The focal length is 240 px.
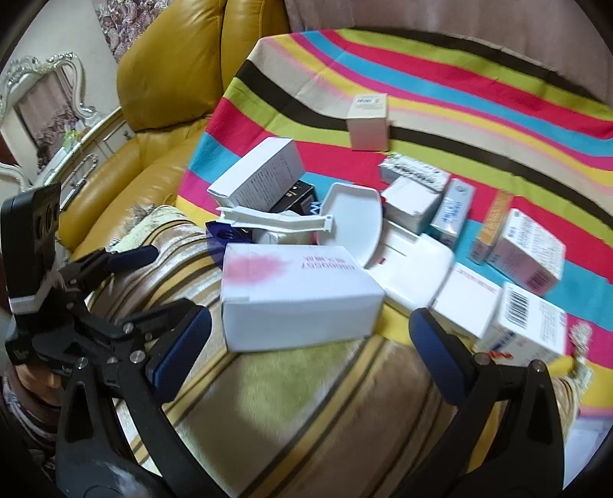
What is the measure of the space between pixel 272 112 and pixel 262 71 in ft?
0.286

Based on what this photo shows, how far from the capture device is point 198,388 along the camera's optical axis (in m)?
0.094

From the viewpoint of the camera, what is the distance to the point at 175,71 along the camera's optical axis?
38.9 cm

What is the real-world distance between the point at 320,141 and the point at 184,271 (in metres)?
0.261

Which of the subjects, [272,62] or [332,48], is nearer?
[272,62]

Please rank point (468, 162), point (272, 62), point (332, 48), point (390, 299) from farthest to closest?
1. point (332, 48)
2. point (272, 62)
3. point (468, 162)
4. point (390, 299)

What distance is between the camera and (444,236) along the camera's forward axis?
0.538 ft

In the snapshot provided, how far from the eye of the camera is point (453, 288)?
0.127 m

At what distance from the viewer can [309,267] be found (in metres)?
0.133

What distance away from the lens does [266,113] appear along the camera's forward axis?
360mm

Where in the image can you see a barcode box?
(525, 326)

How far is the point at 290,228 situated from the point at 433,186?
0.142 metres

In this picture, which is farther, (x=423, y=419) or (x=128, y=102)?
(x=128, y=102)

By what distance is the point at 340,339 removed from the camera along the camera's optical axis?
0.393 feet

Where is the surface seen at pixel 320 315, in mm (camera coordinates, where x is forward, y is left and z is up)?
(110, -5, -37)

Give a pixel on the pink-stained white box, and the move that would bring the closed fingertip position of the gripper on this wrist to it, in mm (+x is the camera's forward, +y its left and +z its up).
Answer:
(299, 291), offset (-20, 6, 11)

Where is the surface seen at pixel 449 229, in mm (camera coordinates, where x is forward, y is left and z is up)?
(161, -108, 7)

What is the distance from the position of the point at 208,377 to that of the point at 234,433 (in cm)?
3.4

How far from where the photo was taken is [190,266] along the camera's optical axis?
17.7 centimetres
